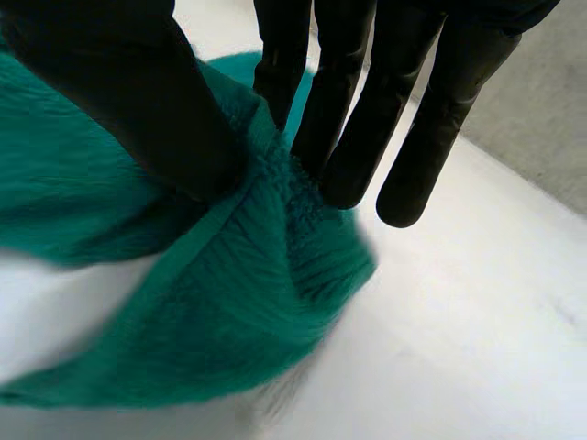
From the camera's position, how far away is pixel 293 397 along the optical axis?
14.0cm

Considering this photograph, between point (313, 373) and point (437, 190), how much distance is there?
0.897 ft

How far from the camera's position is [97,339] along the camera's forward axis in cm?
12.4

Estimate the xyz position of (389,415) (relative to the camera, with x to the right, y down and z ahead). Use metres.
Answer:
(0.042, 0.084, 0.152)

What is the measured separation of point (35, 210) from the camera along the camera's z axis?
146mm

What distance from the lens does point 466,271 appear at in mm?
267

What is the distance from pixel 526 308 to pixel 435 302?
0.321ft

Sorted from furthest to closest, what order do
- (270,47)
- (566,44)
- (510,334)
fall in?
(566,44) → (510,334) → (270,47)

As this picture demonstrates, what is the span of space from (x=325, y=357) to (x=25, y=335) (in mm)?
113

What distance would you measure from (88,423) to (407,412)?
0.125 m

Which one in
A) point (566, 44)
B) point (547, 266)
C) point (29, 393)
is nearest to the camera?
point (29, 393)

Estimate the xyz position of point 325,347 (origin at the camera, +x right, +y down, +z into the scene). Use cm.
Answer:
(1.6, 5.9, 16.3)

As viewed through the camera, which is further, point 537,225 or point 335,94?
point 537,225

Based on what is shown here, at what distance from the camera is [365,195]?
284 millimetres

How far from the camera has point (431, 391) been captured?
0.170 m

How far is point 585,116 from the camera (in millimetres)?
536

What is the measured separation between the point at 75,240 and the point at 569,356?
1.005 ft

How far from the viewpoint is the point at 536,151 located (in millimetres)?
582

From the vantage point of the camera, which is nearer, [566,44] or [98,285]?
[98,285]

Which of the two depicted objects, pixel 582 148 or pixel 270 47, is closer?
pixel 270 47

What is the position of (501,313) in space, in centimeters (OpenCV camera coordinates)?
(14.5, 6.7, 24.6)

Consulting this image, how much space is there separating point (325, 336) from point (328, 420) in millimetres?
36

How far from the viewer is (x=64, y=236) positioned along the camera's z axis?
0.142 metres
